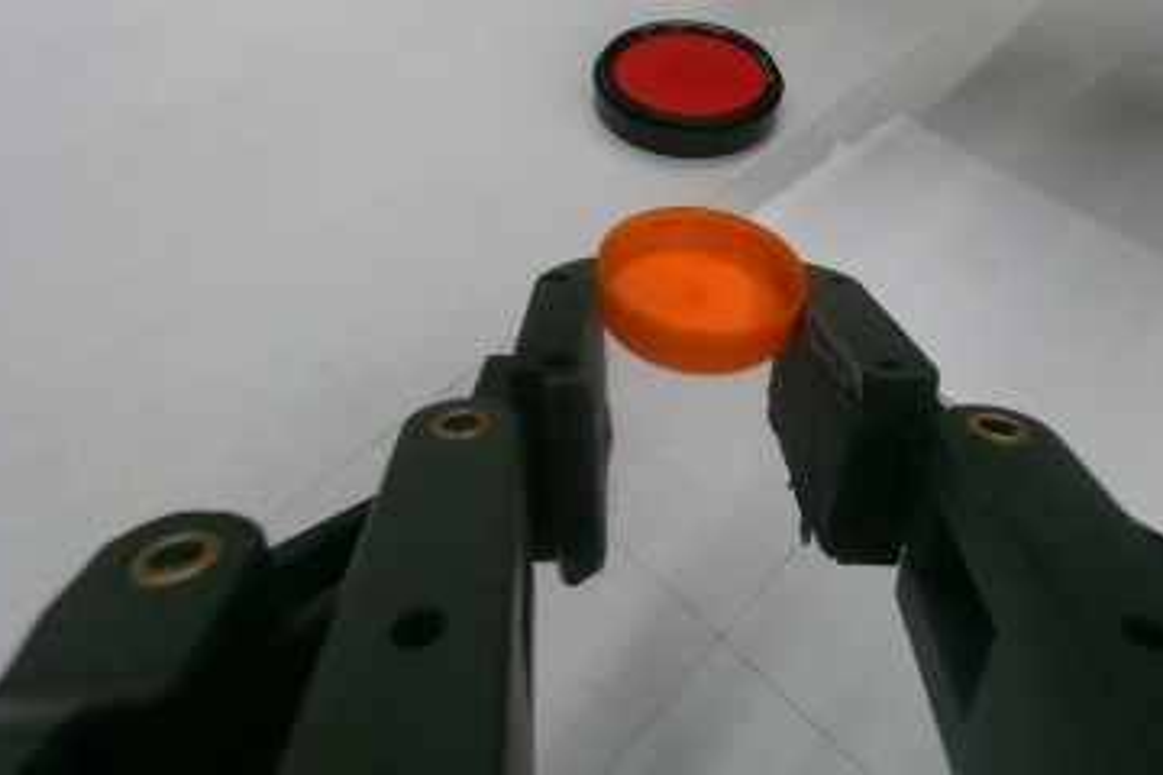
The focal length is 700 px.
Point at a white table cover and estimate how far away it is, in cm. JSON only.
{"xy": [201, 243], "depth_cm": 20.9}
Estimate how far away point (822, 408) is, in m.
0.094
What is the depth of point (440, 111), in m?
0.253
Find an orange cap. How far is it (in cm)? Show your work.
Pixel: (702, 289)
Opposite edges: (599, 290), (806, 290)
Apparent size = 806 - 599 = 207 px
Physical size ~ 3.2 cm
Depth = focal length * physical size / apparent size = 700 * 3.2 / 207 = 10.8 cm
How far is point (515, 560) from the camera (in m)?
0.061
